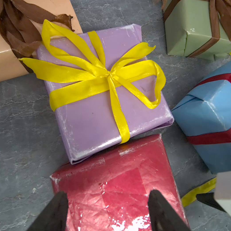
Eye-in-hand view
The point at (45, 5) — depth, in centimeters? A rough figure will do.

18

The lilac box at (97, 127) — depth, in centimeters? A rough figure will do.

16

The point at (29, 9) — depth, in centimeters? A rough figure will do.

17

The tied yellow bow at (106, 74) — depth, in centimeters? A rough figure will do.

17

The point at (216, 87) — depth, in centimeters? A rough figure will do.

24

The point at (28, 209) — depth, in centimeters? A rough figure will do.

19

